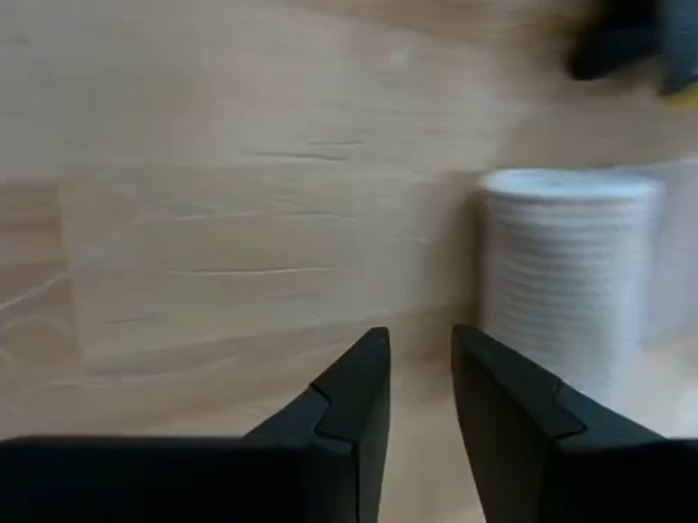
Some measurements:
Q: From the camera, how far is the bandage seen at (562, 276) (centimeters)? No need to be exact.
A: The distance between the lens and the bandage seen at (562, 276) is 13cm.
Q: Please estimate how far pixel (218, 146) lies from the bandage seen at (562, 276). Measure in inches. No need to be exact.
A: The bandage seen at (562, 276) lies at a distance from pixel (218, 146) of about 4in.
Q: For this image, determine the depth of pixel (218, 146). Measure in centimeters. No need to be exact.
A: Seen from the camera, pixel (218, 146) lies at a depth of 11cm.
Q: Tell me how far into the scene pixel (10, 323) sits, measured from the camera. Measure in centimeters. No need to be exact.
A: The camera sees pixel (10, 323) at a depth of 11cm.
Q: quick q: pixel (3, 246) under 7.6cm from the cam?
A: Nope
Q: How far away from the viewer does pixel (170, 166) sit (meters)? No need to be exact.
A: Relative to the camera, pixel (170, 166) sits at a depth of 0.11m.
